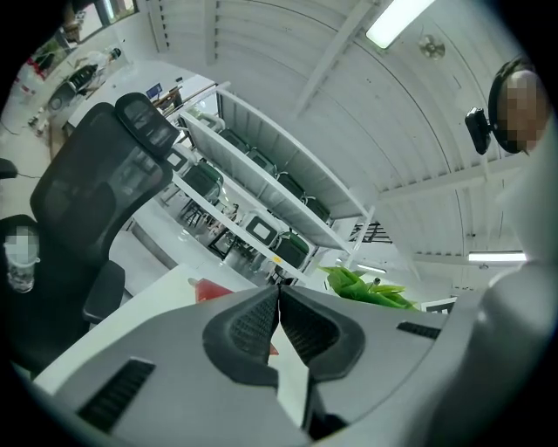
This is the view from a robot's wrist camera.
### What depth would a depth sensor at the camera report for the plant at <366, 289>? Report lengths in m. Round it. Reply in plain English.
0.2 metres from the camera.

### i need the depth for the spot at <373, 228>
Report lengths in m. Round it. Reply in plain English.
Looks like 4.6 metres.

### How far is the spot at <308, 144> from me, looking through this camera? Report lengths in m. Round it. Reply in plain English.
It's about 2.0 metres away.

